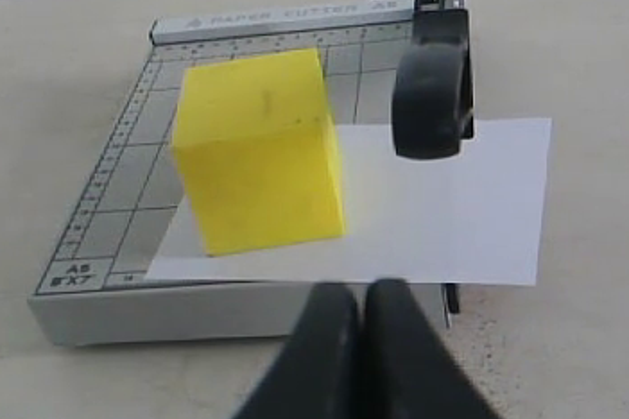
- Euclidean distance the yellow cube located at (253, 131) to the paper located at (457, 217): 96 mm
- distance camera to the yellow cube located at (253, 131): 346 mm
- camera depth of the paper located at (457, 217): 375 mm
